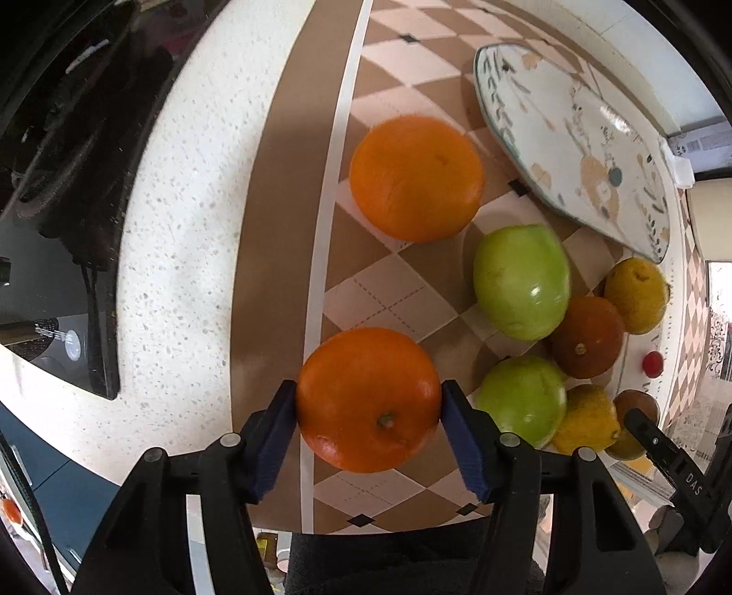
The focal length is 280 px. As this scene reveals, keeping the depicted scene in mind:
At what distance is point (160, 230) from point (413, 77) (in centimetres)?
19.1

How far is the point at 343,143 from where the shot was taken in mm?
139

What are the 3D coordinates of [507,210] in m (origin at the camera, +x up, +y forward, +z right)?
(0.065, 0.156, 0.089)

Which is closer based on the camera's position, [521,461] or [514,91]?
[521,461]

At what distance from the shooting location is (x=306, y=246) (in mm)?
141

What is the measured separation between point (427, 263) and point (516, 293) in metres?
0.054

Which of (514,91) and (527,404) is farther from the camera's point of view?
(514,91)

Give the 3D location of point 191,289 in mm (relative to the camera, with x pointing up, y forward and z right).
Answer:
(12, 134, -98)

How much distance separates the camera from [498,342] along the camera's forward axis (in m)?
0.162

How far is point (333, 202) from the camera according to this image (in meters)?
0.141

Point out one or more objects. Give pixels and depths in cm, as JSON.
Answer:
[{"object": "orange", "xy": [368, 399], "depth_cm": 9.4}, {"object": "checkered cloth", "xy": [380, 284], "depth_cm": 14.8}]

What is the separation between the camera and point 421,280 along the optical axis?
0.497 ft

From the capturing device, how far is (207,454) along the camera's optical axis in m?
0.062

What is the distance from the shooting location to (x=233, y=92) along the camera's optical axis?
125mm

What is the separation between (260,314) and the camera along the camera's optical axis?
0.460 feet

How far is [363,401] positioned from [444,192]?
0.084 metres

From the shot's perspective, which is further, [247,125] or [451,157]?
[247,125]

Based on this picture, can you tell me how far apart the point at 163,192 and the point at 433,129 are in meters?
0.154
